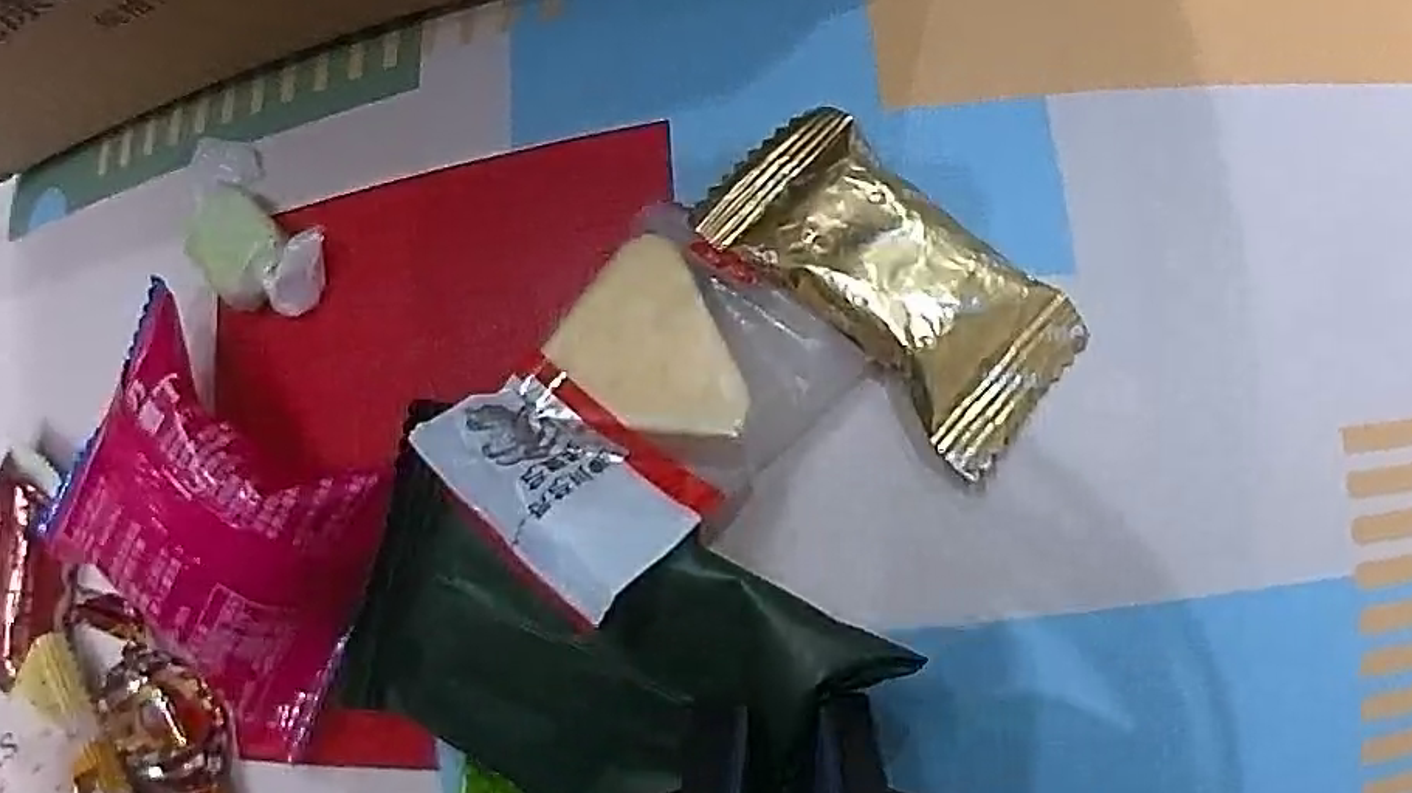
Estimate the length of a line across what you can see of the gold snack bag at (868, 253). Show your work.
Physical size ≈ 5.7 cm
Edge pixels: (756, 150), (1034, 405)
Size in the image = √((1034 - 756)² + (405 - 150)²) = 377 px
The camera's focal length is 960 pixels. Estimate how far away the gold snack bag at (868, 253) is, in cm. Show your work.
Distance from the camera = focal length · physical size / size in the image = 960 · 5.7 / 377 = 14.5 cm
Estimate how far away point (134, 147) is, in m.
0.181
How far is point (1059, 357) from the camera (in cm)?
13.9
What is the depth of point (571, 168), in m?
0.160
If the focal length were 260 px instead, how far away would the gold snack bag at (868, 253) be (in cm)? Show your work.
Distance from the camera = focal length · physical size / size in the image = 260 · 5.7 / 377 = 3.9 cm
